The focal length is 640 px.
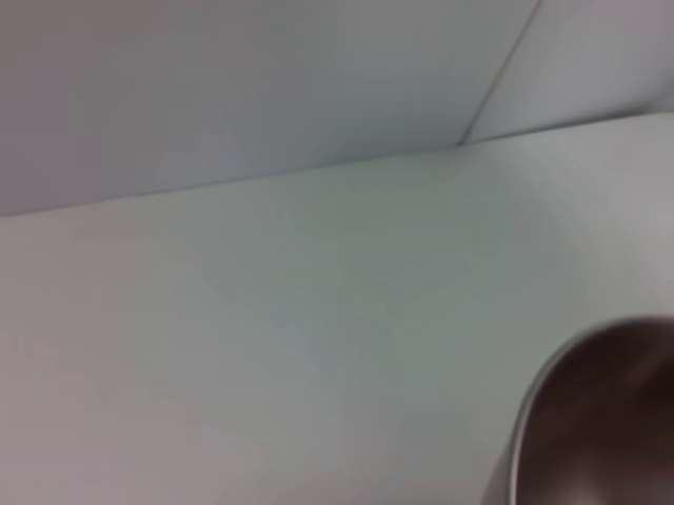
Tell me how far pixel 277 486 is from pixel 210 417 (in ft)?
0.148

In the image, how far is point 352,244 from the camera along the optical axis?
420mm

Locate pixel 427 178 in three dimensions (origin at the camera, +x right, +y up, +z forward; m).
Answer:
(0.076, 0.060, 0.503)

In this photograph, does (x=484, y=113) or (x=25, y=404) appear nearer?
(x=25, y=404)

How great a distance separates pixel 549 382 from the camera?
26.9 cm

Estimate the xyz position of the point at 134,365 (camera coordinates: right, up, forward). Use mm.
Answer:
(-94, -53, 311)

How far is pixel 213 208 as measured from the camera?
40.6cm

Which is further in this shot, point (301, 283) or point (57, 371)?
point (301, 283)

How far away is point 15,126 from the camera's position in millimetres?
317

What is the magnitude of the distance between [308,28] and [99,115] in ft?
0.421

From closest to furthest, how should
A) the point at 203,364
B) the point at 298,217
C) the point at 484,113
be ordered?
the point at 203,364 < the point at 298,217 < the point at 484,113

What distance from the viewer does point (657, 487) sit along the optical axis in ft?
1.092

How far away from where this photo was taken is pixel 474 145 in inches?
22.14

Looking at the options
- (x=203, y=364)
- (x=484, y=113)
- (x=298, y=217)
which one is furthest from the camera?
(x=484, y=113)

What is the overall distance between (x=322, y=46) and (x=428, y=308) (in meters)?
0.173

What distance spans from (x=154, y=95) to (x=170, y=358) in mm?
142

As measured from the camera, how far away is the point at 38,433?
0.275 metres

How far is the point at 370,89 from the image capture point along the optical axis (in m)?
0.444

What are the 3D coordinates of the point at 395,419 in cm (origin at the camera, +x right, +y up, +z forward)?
(3.4, -8.5, 33.2)

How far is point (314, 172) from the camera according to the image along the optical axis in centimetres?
46.4

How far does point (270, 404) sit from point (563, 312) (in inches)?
8.83

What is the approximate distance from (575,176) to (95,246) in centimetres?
41.8

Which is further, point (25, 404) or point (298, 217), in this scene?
point (298, 217)
